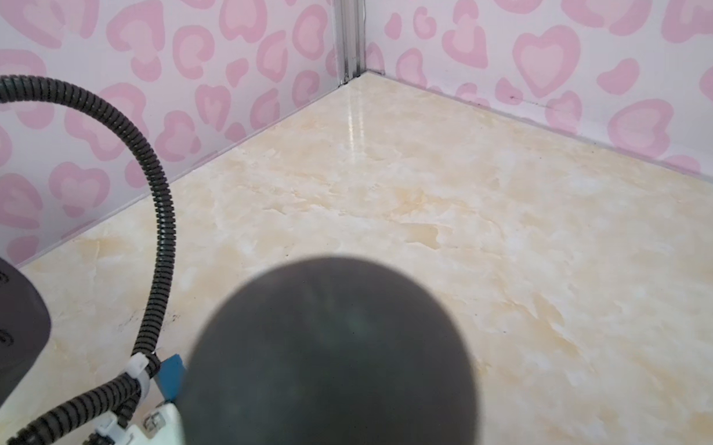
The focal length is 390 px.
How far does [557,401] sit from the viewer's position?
0.251m

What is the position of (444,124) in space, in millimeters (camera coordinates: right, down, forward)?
(105, -111, 491)

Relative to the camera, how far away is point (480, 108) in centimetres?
51.6

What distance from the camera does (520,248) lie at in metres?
0.343

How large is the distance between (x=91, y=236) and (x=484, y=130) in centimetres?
44.7

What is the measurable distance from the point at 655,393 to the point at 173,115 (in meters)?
0.536

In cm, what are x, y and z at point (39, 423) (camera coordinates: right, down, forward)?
(-10.6, 6.3, 11.9)

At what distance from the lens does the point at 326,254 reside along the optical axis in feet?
1.137

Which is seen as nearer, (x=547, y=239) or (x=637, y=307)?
(x=637, y=307)

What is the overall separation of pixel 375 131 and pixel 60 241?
403 millimetres

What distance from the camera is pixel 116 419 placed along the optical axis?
0.149 metres

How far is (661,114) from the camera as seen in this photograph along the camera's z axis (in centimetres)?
42.8

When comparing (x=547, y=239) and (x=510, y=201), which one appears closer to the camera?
(x=547, y=239)

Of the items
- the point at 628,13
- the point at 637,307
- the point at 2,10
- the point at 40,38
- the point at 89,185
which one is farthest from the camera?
the point at 89,185

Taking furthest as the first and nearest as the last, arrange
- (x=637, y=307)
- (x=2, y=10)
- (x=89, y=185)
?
1. (x=89, y=185)
2. (x=2, y=10)
3. (x=637, y=307)

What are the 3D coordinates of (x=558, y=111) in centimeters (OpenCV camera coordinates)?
(24.0, -12.4, 49.3)

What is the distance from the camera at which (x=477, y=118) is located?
49.8cm

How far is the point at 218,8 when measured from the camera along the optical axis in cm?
48.1

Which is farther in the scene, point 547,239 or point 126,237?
point 126,237

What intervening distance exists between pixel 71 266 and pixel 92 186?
0.136 meters

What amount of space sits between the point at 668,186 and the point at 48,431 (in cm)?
48.5

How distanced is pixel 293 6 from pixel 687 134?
0.488m

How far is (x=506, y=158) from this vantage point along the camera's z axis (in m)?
0.435
